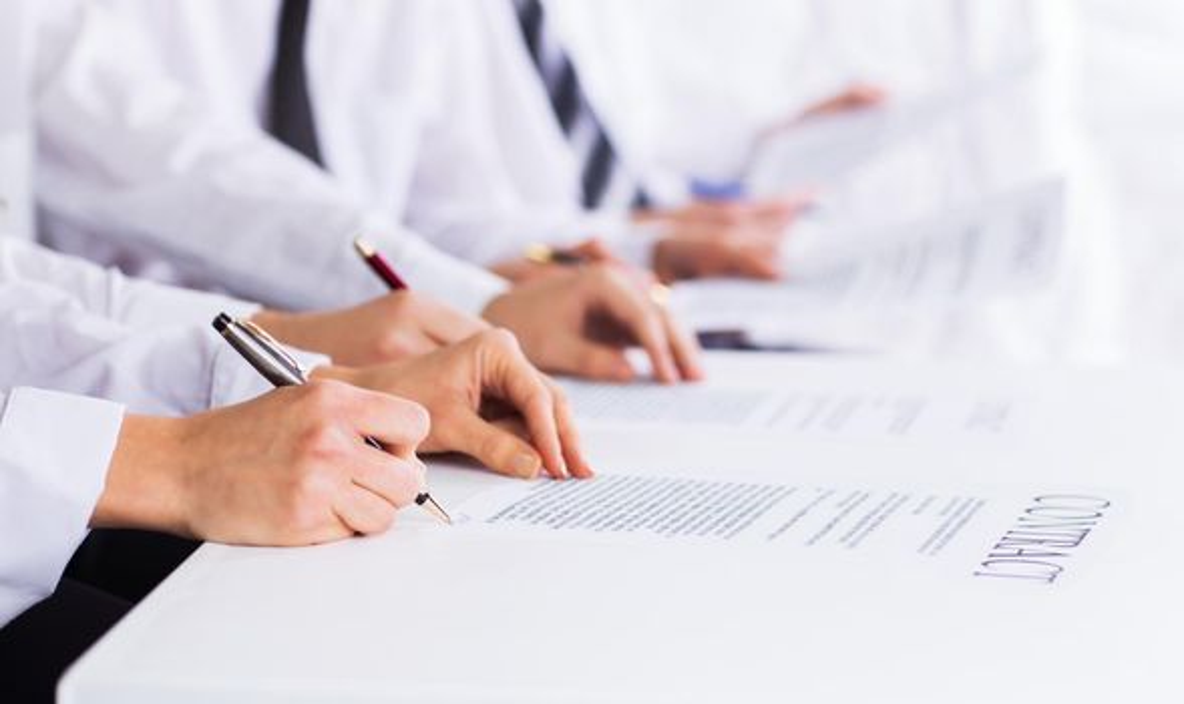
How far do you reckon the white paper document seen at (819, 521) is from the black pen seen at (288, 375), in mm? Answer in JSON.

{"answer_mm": 219}

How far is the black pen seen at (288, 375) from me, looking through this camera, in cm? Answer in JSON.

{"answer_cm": 105.7}

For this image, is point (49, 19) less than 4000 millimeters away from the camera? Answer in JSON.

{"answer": true}

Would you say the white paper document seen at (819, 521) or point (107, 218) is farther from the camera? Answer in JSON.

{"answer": "point (107, 218)"}

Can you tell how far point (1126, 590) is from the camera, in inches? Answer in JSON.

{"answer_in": 36.5}

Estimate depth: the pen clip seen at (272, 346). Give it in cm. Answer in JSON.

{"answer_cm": 106.0}

